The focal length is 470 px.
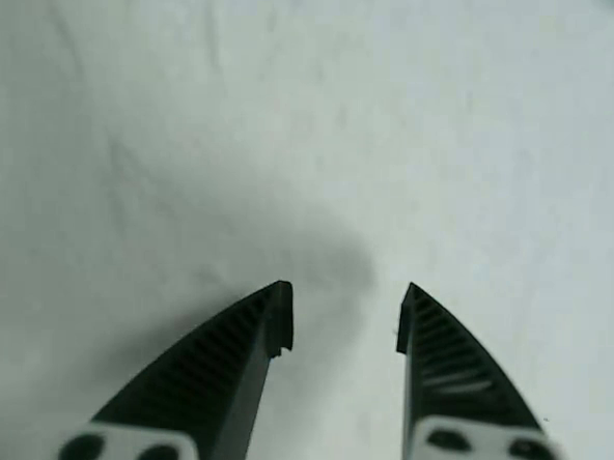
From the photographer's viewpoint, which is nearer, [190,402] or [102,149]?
[190,402]

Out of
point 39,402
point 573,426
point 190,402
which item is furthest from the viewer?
point 573,426

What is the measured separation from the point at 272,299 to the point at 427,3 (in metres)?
0.099

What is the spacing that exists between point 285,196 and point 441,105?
5.5cm

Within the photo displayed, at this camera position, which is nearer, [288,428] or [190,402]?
[190,402]

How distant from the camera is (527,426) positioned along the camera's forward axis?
8.0 centimetres

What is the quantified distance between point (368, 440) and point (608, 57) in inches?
5.60

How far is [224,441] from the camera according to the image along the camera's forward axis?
8.4 centimetres

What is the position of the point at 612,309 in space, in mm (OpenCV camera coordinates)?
(99, 26, 149)

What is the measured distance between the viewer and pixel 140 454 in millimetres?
74

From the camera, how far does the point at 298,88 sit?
133 mm

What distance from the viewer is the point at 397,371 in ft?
0.450

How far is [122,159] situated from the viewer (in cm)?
12.6

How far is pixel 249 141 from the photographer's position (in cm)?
13.1

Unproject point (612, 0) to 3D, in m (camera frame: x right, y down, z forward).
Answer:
(0.100, -0.075, 0.150)

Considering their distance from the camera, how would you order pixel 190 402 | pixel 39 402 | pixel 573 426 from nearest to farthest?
pixel 190 402 → pixel 39 402 → pixel 573 426

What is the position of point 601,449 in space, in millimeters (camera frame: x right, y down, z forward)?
(95, 71, 148)

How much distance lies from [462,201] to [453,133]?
2.1 centimetres

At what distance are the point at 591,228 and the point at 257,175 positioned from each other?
0.107 meters

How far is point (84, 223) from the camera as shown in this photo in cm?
12.4

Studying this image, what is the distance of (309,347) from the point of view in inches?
5.25

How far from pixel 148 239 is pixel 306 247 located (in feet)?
0.141
